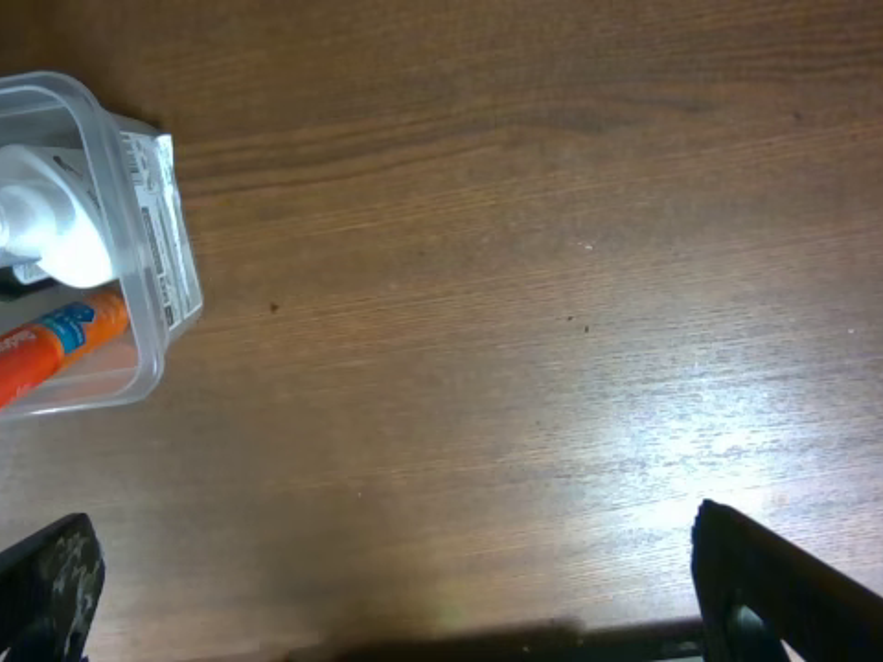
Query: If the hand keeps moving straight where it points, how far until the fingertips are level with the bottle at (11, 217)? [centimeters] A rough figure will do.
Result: ~13 cm
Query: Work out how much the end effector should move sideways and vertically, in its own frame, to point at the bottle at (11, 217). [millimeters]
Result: left: 123 mm; up: 22 mm
